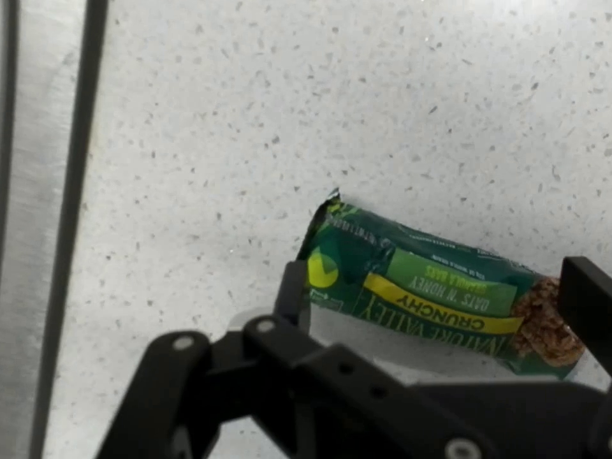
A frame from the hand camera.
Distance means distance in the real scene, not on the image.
Determine the distance from pixel (26, 77) to pixel (343, 316).
16.2 centimetres
Depth estimate for pixel (548, 315), please.
18.4 centimetres
From the camera, how far is pixel (102, 87)?
19.3 centimetres
